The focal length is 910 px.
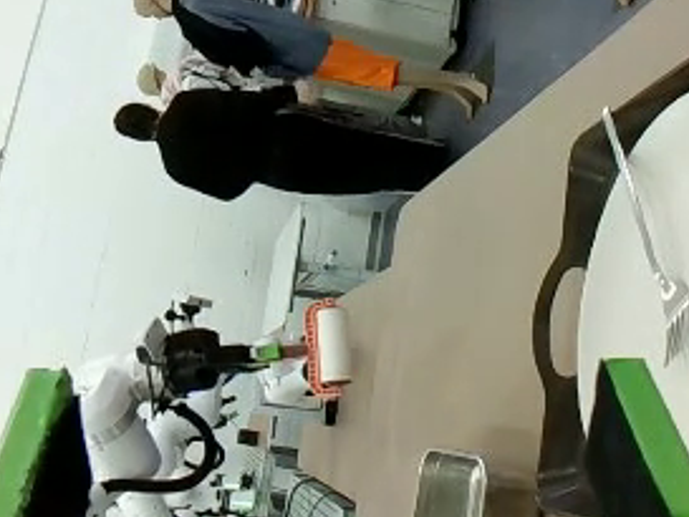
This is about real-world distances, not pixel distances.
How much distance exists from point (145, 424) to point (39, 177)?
3730mm

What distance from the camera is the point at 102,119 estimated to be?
491.2 centimetres

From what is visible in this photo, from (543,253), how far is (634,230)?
8.31 inches

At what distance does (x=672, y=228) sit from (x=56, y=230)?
14.988ft

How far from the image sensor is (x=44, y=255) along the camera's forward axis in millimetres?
4738

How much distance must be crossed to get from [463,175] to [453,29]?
3.290 m

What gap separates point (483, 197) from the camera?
3.339 ft

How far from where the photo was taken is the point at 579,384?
67.0 cm

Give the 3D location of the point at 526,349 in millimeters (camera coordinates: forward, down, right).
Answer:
(813, 84, 162)

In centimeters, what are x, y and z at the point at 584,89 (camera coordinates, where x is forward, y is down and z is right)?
(77.6, -14.6, 21.1)

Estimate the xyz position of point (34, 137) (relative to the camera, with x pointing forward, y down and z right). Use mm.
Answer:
(4750, -629, -1686)

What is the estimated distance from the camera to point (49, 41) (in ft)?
15.781

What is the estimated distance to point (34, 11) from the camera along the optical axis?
4788 mm

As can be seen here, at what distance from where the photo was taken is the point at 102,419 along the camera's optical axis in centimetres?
128.2

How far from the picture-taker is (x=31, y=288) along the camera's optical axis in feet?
15.426

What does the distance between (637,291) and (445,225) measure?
56.1cm

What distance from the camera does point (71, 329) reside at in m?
4.777
